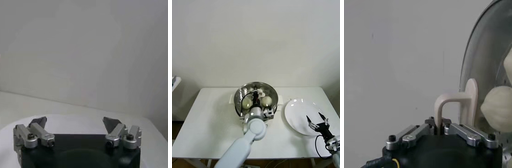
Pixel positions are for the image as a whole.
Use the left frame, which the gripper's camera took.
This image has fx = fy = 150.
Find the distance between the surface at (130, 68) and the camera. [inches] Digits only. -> 22.7
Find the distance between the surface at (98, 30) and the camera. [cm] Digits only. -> 55.5
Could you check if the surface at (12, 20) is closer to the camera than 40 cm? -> No.
